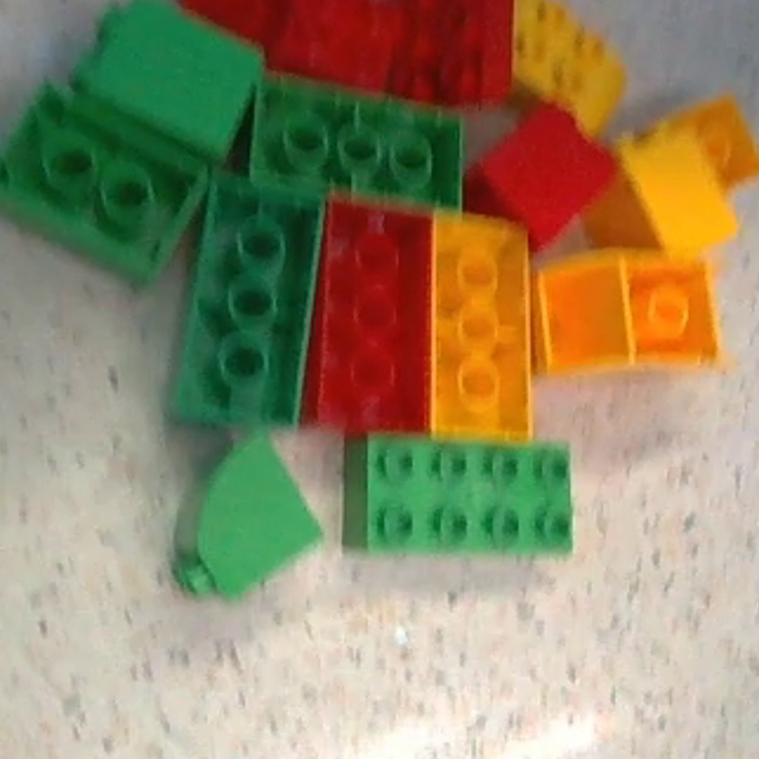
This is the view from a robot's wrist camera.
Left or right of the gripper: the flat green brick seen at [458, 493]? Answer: right
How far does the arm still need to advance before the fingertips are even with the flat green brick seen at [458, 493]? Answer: approximately 13.7 cm
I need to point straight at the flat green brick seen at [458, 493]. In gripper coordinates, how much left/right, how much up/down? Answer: 2.4 cm to the right / 8.3 cm down
